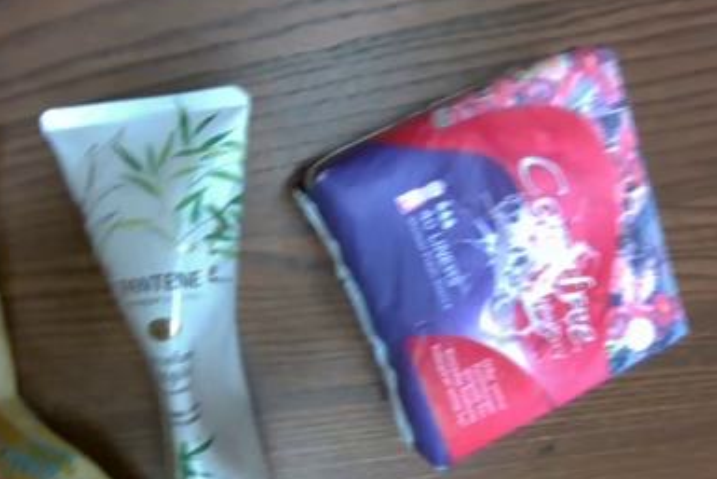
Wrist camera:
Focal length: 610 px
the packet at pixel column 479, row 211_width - 0.122 meters
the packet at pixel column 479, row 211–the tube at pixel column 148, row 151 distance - 0.122 meters
